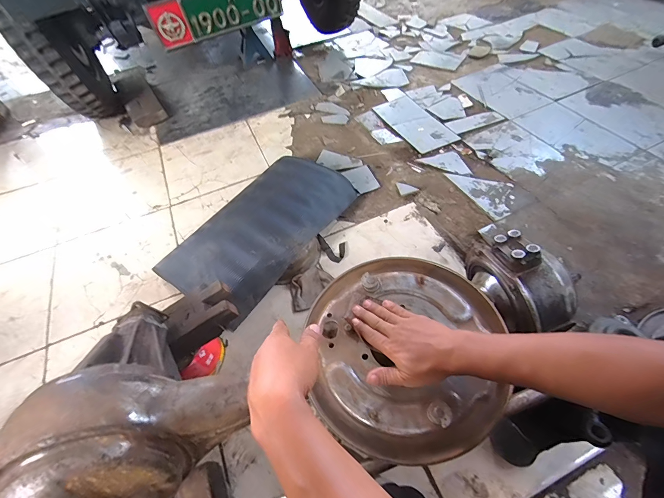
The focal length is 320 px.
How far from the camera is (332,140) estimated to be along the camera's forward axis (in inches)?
52.80

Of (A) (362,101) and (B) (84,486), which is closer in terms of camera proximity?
(B) (84,486)

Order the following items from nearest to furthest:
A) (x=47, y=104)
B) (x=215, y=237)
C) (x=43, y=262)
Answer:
(x=215, y=237) < (x=43, y=262) < (x=47, y=104)

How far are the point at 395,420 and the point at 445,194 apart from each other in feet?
2.870

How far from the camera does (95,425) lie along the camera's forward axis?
398mm

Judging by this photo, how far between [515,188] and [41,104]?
2224mm

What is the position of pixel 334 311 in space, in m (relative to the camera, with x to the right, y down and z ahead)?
(0.005, 0.104, 0.533)

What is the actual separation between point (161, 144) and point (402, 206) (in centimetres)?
107.5

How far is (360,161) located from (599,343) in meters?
1.037

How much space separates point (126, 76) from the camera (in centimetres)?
166.8

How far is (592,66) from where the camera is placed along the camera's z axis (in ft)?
4.823

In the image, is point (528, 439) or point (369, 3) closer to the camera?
point (528, 439)

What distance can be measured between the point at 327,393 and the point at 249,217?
0.628 meters

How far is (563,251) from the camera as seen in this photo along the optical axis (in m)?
0.943

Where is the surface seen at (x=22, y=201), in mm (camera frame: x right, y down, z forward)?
(-1215, -185, 1261)

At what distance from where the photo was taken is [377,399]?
44.5 cm

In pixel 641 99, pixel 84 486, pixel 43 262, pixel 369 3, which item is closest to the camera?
pixel 84 486

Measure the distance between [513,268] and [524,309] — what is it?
0.215 ft

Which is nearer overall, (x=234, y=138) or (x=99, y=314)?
(x=99, y=314)

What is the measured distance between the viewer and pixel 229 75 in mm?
1699

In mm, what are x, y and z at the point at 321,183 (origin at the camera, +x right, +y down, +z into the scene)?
(-36, -213, 1046)

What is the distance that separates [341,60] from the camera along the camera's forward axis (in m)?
1.700

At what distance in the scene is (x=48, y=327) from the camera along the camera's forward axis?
93.8 cm
